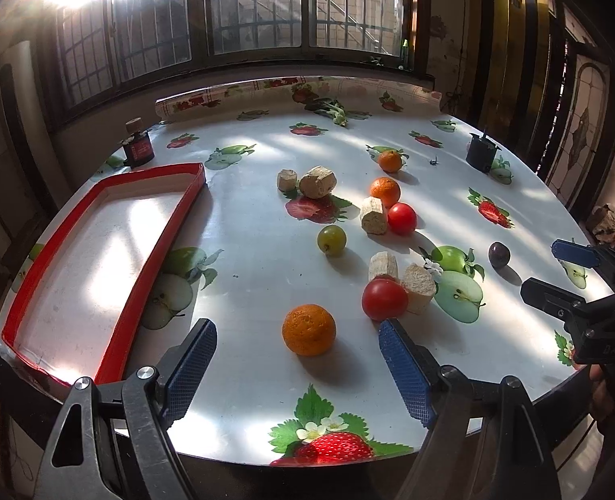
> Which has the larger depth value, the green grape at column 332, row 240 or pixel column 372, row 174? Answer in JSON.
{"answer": "pixel column 372, row 174"}
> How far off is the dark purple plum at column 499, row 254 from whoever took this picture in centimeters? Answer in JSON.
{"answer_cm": 20.7}
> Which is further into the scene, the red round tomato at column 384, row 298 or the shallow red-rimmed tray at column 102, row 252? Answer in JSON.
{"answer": "shallow red-rimmed tray"}
